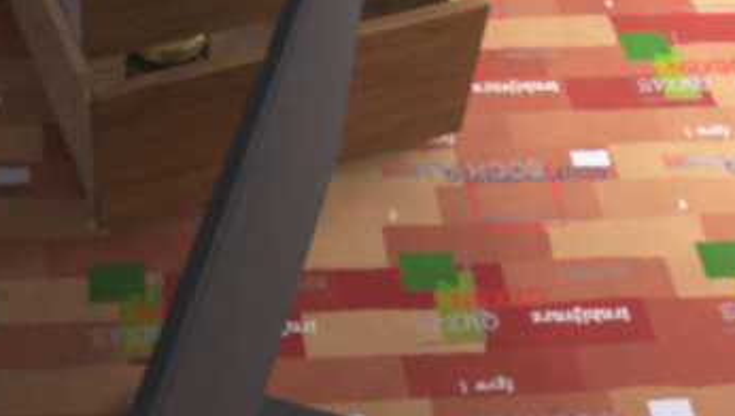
**Question:** How far away does the surface at [228, 37] sit from the point where this was shot, in mm? No need to be exact. Answer in a sentence.
**Answer:** The camera sees the surface at [228, 37] at a depth of 1149 millimeters.

**Question:** What's the distance to the surface at [52, 334] from the camera position, in mm? No need to be exact. Answer in a sentence.
**Answer:** The picture puts the surface at [52, 334] at a depth of 976 millimeters.

**Question:** How much distance separates the camera from the surface at [425, 128], in mm? No need to be exact. Answer in a sentence.
**Answer:** The range from the camera to the surface at [425, 128] is 1090 millimeters.

